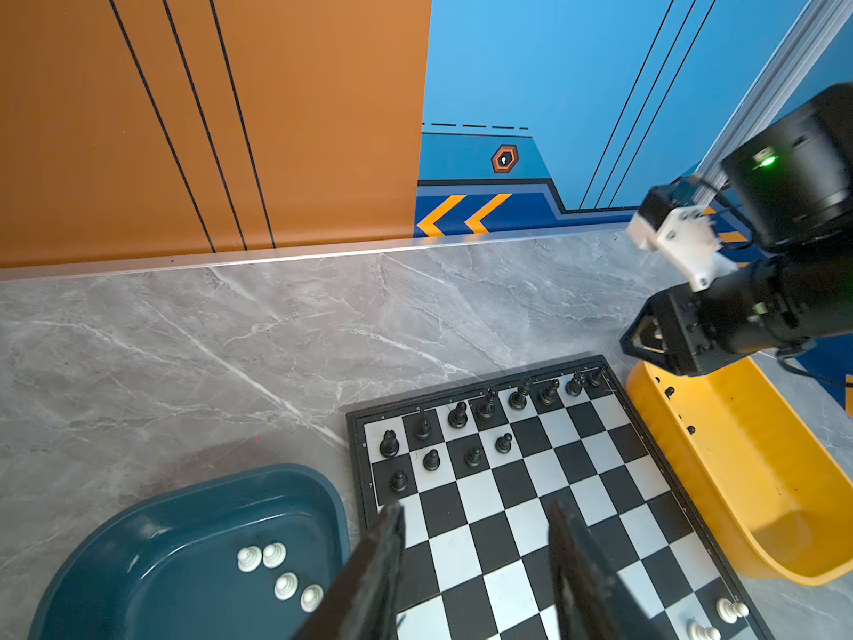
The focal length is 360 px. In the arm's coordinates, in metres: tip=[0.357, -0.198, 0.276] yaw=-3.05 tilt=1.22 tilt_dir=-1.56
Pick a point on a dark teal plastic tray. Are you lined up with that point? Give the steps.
Dark teal plastic tray: at (150, 578)
Going straight down, the gripper lands at: (401, 619)
Error right in the image: about -0.184 m
Error up in the image: about 0.020 m
Image right, in the arm's axes = (cos(yaw), sin(yaw)) = (cos(-3.05), sin(-3.05)) = (-0.996, -0.091)
Image up, in the arm's axes = (-sin(yaw), cos(yaw)) = (0.091, -0.996)
Move = error right * image right + error up * image up = -0.184 * (-0.996, -0.091) + 0.020 * (0.091, -0.996) = (0.185, -0.003) m
New position = tip + move = (0.357, -0.198) + (0.185, -0.003) = (0.542, -0.201) m
Length of the move = sqrt(0.185^2 + (-0.003)^2) = 0.185 m
Lined up (within 0.02 m)? 0.185 >= 0.02, so no
